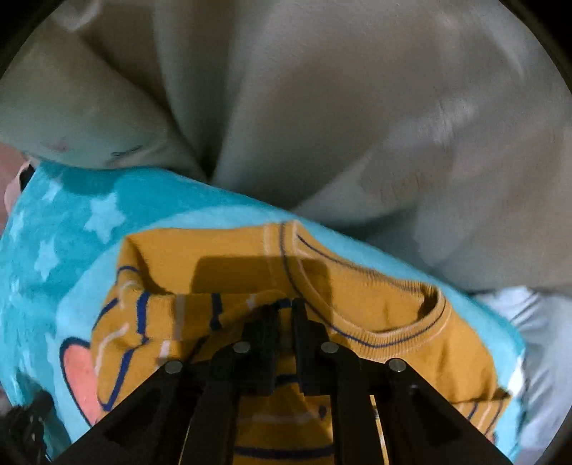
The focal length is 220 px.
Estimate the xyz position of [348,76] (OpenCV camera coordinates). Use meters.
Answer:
(0.031, -0.081, 0.079)

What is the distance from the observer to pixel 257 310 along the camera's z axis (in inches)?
4.15

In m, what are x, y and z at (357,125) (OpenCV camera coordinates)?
(0.043, -0.069, 0.107)

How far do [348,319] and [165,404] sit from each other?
105 mm

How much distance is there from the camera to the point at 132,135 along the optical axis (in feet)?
0.45

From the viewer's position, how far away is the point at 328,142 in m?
0.13

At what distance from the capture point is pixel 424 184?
116 millimetres

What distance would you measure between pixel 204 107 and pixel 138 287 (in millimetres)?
139

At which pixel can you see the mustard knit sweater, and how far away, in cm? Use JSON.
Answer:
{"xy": [390, 343], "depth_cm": 11.4}

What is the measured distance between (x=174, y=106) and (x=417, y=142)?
0.599 feet

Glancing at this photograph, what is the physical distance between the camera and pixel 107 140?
0.12 m

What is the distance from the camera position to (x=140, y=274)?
0.373 ft

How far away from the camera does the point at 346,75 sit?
0.260 ft

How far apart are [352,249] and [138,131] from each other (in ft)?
0.65

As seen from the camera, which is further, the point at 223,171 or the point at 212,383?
the point at 223,171

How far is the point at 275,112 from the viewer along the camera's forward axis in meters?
0.12

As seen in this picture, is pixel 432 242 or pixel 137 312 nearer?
pixel 137 312
